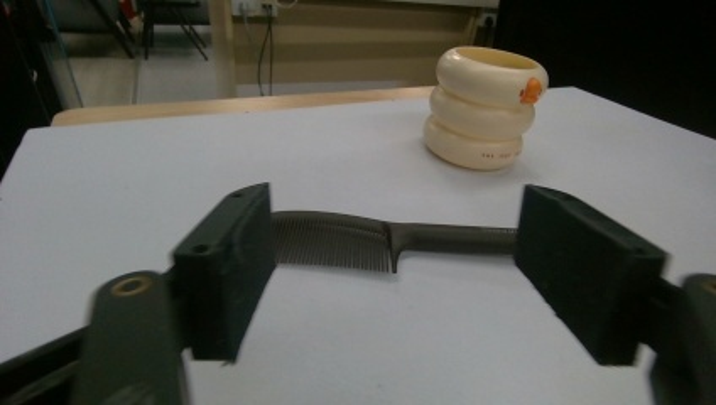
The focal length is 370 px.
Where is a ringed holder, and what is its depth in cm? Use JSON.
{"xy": [483, 105], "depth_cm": 32.8}
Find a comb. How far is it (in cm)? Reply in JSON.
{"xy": [363, 238], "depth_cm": 25.0}
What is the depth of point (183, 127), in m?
0.38
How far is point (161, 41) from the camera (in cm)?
318.5
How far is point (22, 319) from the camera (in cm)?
18.3
